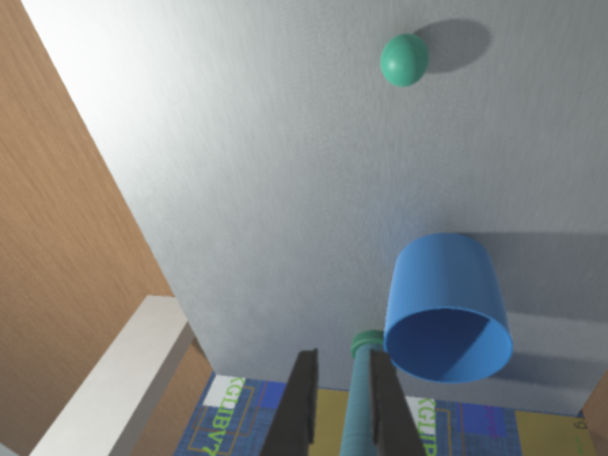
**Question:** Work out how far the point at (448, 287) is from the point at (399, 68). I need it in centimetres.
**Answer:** 21.7

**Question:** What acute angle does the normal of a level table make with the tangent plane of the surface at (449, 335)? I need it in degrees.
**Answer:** 3

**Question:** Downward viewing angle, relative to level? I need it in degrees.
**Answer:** 51

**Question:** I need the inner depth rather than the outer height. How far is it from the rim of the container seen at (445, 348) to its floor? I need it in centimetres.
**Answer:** 12.5

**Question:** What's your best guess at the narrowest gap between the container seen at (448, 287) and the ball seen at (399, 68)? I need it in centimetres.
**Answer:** 18.8

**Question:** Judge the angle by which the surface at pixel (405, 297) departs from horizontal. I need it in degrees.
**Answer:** 89

